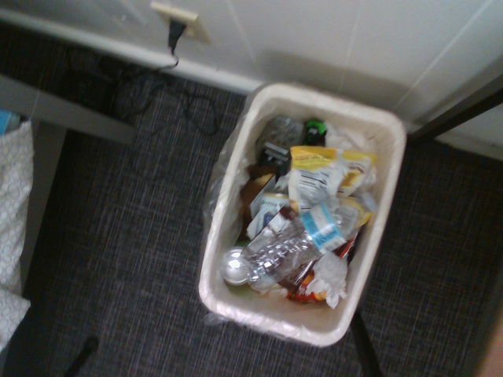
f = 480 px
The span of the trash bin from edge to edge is 24.1 centimeters.
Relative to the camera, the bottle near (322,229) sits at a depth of 69.2 centimeters.
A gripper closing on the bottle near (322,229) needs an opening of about 6.2 centimeters.
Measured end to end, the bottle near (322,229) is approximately 18.0 centimeters.
